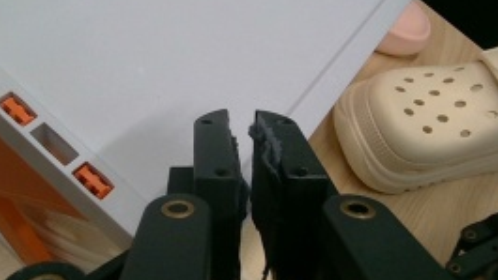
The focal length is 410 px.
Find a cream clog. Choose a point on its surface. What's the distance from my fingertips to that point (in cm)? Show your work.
Where the fingertips would meet: at (238, 164), depth ≈ 11.2 cm
Cream clog: at (436, 123), depth ≈ 31.3 cm
Ahead = object depth - fingertip depth = 31.3 - 11.2 = 20.1 cm
Right of the fingertips ≈ 17.3 cm
Down from the fingertips ≈ -2.0 cm
Total distance = √(ahead² + right² + down²) = √(20.1² + 17.3² + (-2.0)²) = 26.6 cm
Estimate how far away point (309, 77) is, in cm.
14.2
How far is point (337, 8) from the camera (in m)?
0.167
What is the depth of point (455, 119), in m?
0.318
